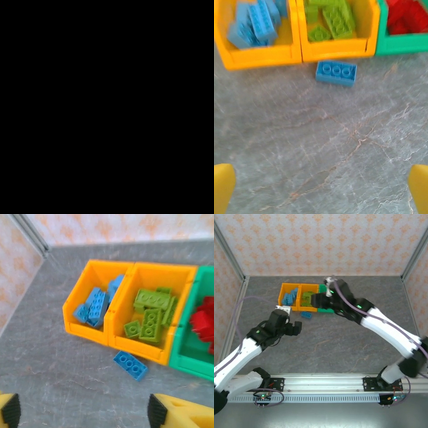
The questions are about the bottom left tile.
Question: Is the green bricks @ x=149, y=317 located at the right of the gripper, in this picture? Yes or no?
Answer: Yes.

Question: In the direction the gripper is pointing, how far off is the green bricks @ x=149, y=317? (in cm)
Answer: Approx. 28.9 centimeters.

